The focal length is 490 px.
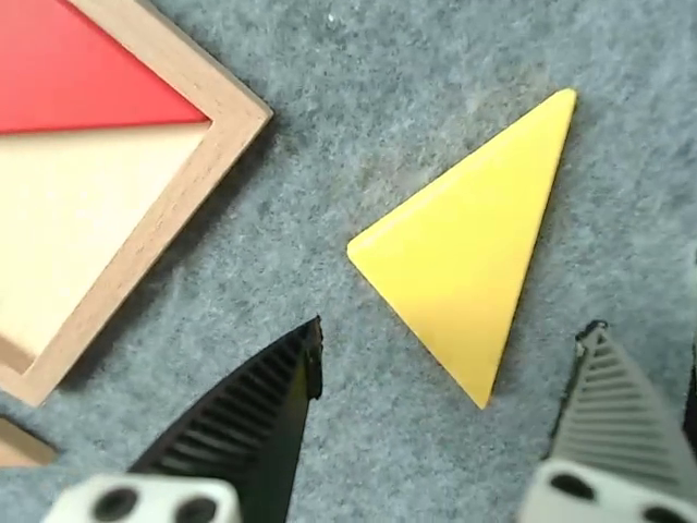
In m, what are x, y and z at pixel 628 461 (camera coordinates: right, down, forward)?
(0.043, 0.031, 0.076)

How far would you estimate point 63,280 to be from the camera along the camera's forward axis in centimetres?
14.3

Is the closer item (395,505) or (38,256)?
(38,256)

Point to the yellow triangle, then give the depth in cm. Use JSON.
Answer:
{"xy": [463, 255], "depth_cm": 13.1}

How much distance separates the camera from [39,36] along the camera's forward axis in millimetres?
111

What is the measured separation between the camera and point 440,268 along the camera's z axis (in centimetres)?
13.2

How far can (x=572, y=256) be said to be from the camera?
13.9cm

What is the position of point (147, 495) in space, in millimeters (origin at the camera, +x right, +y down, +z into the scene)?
(-29, 34, 72)

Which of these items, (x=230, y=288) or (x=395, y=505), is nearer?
(x=230, y=288)

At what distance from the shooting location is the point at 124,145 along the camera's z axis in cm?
12.7

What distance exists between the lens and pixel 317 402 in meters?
0.162

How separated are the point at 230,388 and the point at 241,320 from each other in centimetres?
5.1

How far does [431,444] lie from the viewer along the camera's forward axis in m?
0.167

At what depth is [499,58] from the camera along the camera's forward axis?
11.9 centimetres

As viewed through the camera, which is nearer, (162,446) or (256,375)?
(162,446)

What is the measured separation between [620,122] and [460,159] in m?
0.040

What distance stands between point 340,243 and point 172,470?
76 mm

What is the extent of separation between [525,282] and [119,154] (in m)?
0.117
